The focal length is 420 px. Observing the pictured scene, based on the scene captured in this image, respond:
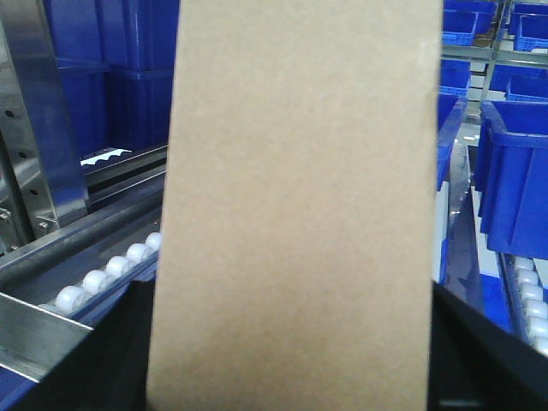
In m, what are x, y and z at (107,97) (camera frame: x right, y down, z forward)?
(-0.338, -0.192, 0.879)

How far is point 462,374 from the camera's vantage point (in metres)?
0.09

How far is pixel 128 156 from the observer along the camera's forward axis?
2.607 ft

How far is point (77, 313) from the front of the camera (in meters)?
0.45

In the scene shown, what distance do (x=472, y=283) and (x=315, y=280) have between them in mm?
461

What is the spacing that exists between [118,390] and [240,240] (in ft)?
0.11

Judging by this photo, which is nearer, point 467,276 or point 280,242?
point 280,242

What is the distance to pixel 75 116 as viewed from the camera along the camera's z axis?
32.02 inches

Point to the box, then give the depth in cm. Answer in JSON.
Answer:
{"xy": [300, 206], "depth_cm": 8.2}

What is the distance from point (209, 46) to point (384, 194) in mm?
44

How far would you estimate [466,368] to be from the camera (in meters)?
0.09

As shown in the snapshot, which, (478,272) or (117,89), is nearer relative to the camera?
(478,272)

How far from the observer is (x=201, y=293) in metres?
0.08

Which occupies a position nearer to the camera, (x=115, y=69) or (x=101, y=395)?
(x=101, y=395)

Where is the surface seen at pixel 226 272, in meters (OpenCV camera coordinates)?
(-0.009, 0.016, 0.083)

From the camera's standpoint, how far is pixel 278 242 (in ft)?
0.27

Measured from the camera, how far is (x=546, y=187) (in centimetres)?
53.6

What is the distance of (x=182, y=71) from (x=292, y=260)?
0.04 meters
